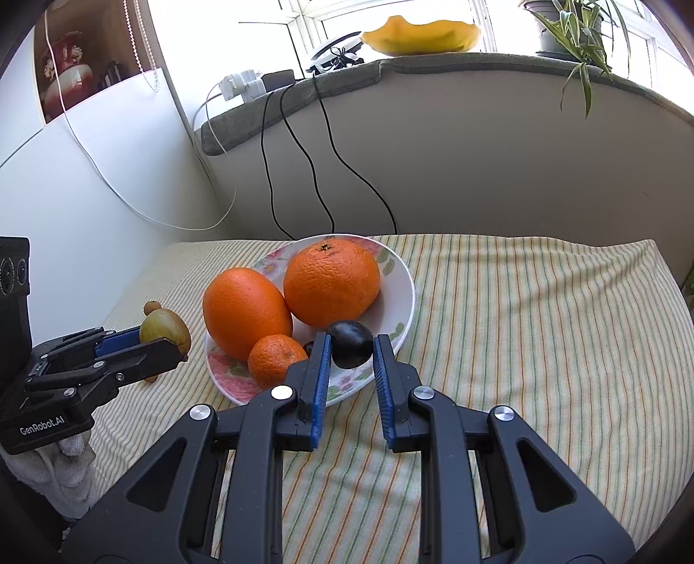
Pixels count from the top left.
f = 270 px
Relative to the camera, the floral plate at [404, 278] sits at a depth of 195 mm.
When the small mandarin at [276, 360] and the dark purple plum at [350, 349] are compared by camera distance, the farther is the small mandarin.
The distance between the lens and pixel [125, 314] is 333 mm.
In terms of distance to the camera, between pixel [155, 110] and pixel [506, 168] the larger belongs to pixel [155, 110].
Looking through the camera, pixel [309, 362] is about 95 mm away.
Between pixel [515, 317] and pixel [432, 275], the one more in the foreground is pixel [515, 317].
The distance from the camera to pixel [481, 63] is 231 mm.
